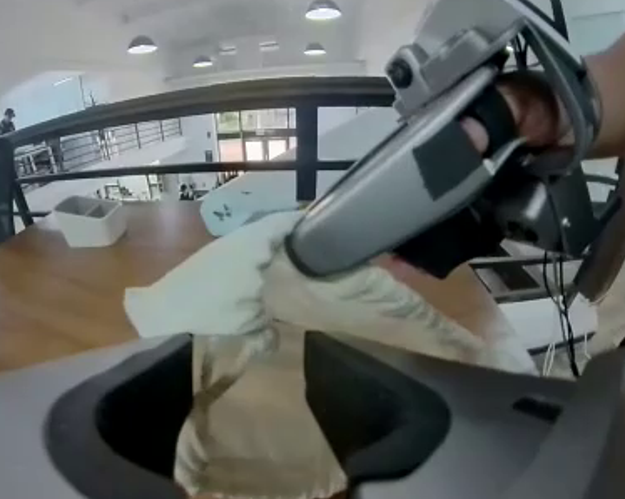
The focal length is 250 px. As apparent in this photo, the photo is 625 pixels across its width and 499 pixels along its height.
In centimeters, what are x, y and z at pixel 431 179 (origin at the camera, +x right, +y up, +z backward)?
(4.0, 2.2, -8.0)

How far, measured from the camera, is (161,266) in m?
0.349

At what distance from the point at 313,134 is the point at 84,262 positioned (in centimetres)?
61.6

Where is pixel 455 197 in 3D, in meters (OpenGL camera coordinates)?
(0.048, 0.016, -0.082)

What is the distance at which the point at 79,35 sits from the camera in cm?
214.1

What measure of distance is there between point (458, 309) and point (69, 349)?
0.462m

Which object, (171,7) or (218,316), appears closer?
(218,316)

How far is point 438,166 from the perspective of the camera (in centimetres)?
8.0

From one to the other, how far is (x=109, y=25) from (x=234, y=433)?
241.96 inches

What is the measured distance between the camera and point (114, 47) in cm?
301.8

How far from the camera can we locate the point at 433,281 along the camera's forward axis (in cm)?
35.7

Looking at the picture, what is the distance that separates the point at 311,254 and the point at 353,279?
22mm

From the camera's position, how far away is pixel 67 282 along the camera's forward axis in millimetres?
281

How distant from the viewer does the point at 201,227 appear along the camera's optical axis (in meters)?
0.464

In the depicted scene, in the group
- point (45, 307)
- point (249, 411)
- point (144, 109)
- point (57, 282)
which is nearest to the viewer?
point (249, 411)

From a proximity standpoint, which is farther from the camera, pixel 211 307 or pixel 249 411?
pixel 249 411

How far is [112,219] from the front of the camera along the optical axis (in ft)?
1.240

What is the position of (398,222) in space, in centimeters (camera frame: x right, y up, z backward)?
(2.9, 0.8, -8.5)

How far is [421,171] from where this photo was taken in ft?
0.262

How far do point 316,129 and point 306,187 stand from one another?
16.8cm

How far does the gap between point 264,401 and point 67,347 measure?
230 mm

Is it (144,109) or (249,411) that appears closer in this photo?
(249,411)

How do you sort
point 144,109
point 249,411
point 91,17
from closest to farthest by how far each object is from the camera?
point 249,411
point 144,109
point 91,17
